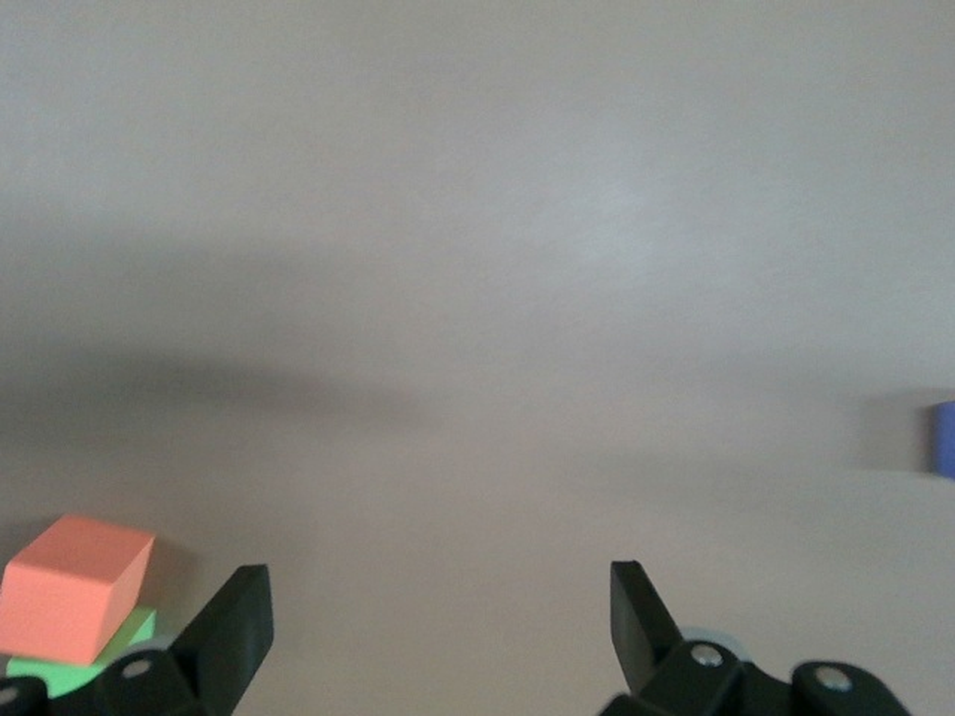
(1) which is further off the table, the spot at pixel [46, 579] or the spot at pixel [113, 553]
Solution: spot at pixel [46, 579]
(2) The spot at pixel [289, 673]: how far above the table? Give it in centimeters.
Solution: 0.0
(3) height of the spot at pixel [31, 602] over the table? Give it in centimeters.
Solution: 5.6
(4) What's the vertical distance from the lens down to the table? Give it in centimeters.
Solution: 40.2
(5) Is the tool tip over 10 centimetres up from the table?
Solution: Yes
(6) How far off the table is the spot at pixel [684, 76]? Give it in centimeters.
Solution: 0.0
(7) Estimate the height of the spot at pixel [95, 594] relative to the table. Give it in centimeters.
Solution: 5.5
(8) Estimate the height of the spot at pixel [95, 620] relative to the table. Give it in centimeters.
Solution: 5.7
